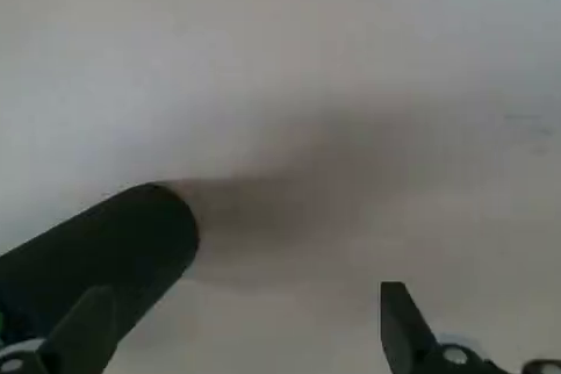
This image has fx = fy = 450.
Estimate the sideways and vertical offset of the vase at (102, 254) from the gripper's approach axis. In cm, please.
11 left; 5 down
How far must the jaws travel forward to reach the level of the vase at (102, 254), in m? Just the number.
0.14
